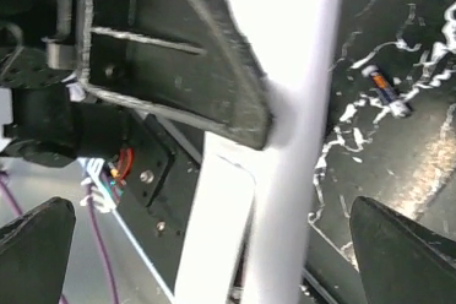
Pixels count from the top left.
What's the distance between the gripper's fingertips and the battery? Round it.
22 cm
